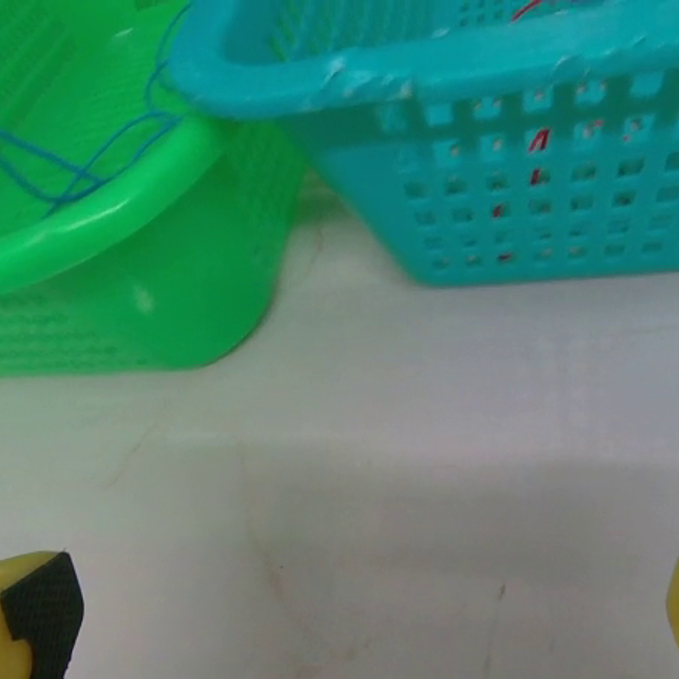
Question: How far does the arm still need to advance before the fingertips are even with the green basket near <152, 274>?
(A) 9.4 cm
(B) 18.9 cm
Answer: A

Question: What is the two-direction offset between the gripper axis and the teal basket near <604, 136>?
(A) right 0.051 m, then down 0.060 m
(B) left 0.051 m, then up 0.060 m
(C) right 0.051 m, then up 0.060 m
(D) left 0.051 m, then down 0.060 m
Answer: C

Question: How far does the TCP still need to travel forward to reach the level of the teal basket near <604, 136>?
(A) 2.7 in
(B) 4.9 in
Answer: A

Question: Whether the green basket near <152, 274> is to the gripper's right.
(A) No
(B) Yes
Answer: A

